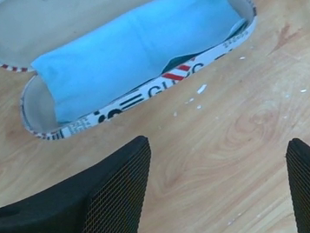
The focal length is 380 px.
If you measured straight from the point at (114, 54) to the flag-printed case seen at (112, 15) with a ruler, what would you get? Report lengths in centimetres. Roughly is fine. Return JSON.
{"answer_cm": 3}

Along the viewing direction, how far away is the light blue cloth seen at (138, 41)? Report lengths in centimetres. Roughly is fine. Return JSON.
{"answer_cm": 26}

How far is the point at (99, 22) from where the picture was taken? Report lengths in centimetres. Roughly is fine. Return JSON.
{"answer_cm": 26}

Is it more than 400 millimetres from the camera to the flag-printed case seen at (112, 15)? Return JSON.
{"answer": false}

